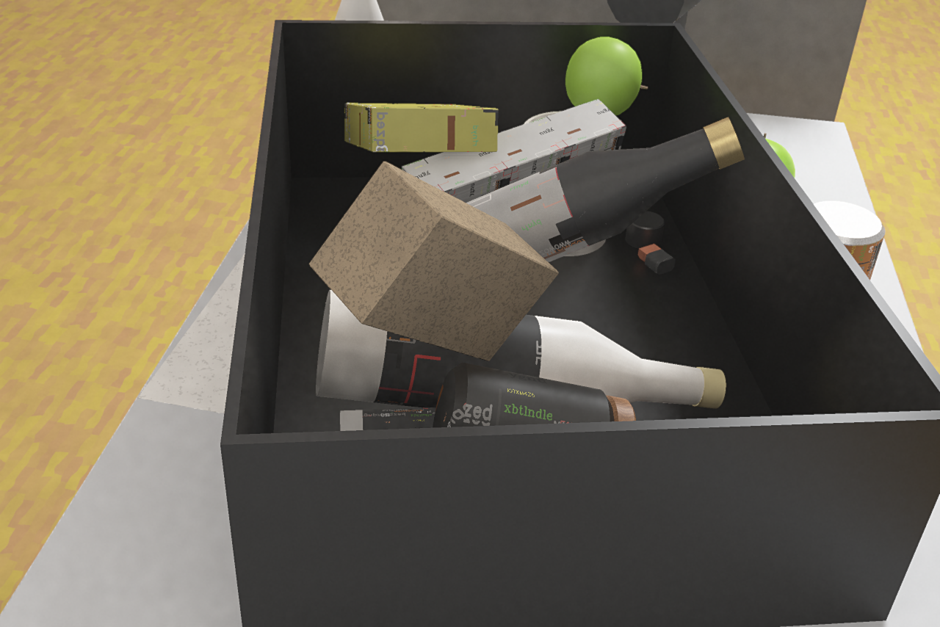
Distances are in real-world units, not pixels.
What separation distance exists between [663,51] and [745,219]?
268 millimetres

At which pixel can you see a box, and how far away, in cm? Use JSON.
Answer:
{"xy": [431, 266], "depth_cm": 58.9}

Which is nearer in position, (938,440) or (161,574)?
(938,440)

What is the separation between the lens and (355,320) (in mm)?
721

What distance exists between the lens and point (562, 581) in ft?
2.024

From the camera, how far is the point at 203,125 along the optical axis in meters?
2.979

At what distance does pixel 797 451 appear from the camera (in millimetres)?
575

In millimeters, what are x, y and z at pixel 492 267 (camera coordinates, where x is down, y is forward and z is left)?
(-27, 627, -13)

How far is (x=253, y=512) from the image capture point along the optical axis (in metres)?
0.559

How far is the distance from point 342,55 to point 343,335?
418 millimetres

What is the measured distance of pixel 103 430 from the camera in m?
1.937

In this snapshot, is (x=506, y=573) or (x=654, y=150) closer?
(x=506, y=573)

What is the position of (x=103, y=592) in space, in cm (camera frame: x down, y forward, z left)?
(17.4, 66.2, 22.9)

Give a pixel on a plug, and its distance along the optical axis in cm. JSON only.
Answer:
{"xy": [656, 259], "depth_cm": 98.1}

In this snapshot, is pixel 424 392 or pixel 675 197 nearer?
pixel 424 392

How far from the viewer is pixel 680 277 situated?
0.983 meters

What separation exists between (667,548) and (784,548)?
0.072m

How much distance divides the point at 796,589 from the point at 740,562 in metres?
0.049

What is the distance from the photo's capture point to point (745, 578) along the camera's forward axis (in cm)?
63.3
